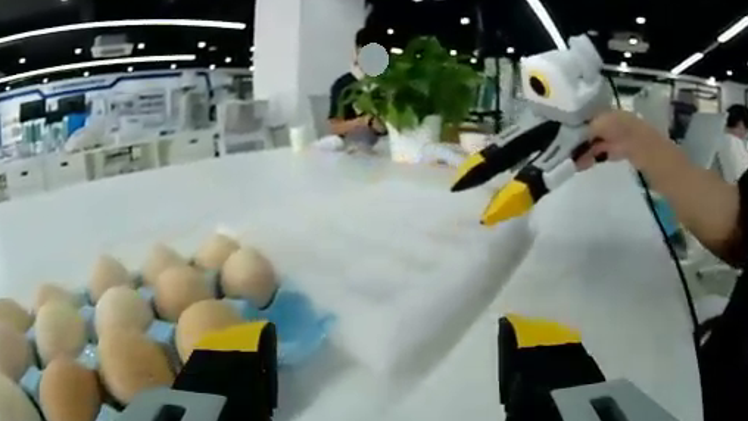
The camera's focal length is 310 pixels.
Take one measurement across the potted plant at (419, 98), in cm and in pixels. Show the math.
Physical size ≈ 23.8 cm
Endpoints: (389, 66), (449, 130)
Size in pixels = √((449 - 389)² + (130 - 66)²) = 88 px
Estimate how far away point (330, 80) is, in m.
3.532
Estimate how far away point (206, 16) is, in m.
4.142
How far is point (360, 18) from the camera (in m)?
3.747
